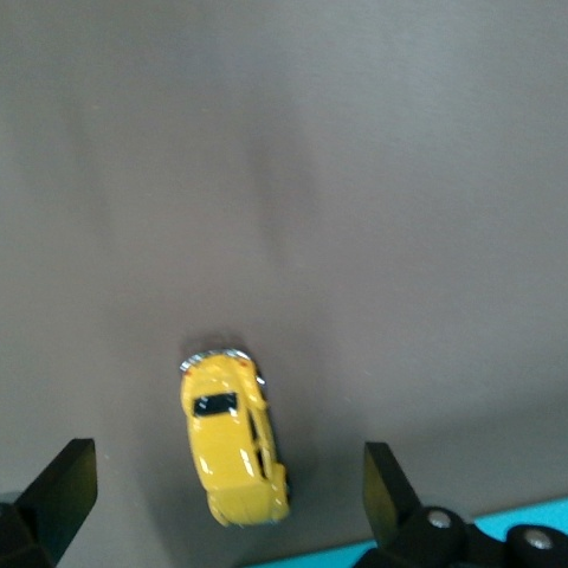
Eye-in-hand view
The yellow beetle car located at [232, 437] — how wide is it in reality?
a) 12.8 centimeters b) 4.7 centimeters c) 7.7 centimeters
b
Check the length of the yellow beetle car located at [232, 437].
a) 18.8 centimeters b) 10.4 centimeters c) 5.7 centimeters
b
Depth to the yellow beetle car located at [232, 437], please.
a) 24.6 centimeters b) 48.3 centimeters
a
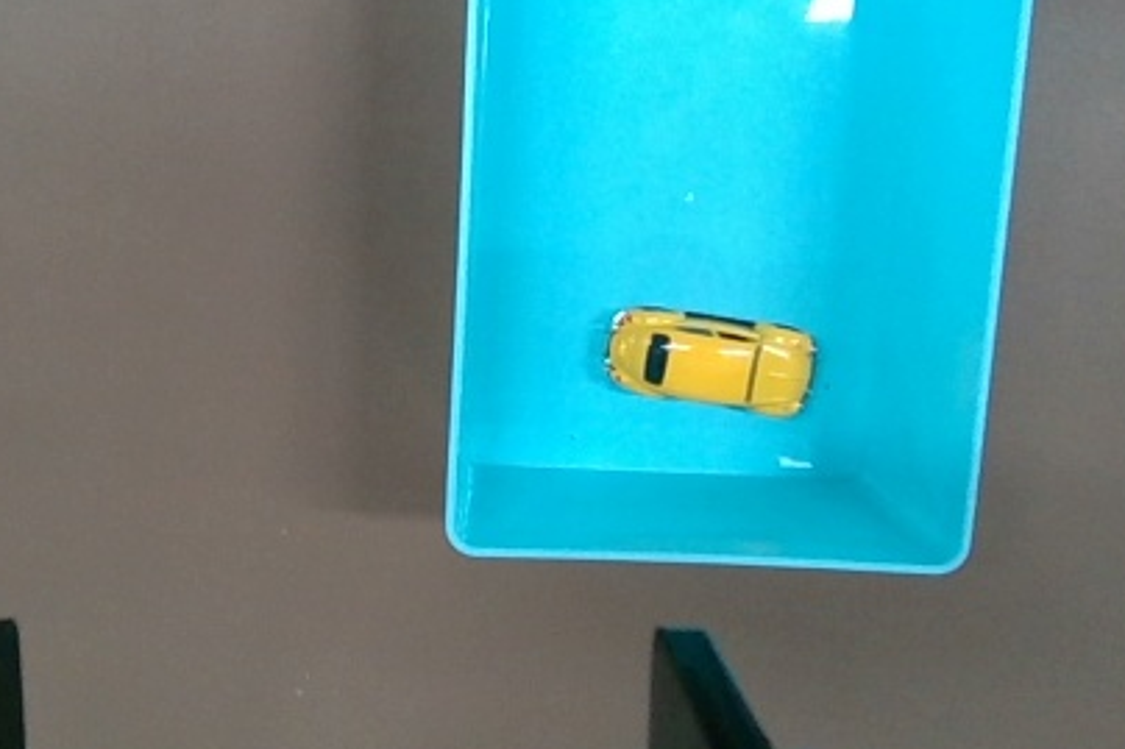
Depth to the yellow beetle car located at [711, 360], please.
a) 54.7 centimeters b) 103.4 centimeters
a
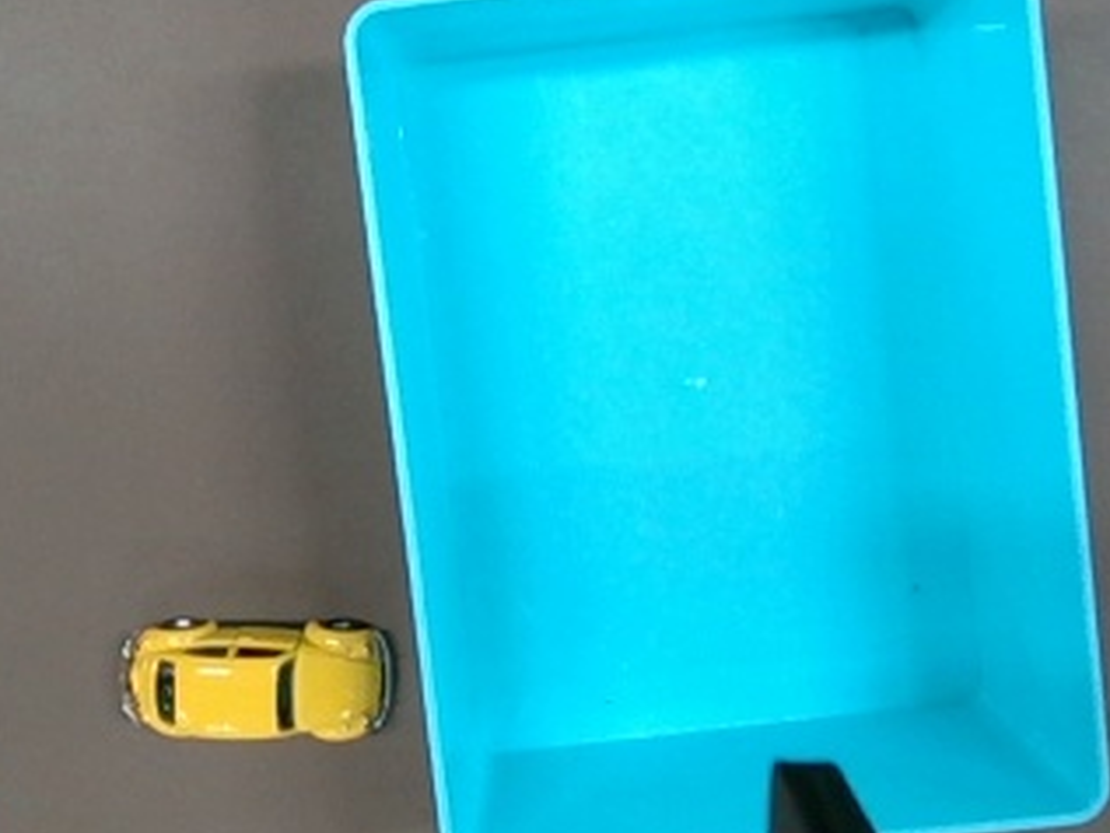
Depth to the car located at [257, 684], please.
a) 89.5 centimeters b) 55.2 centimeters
b
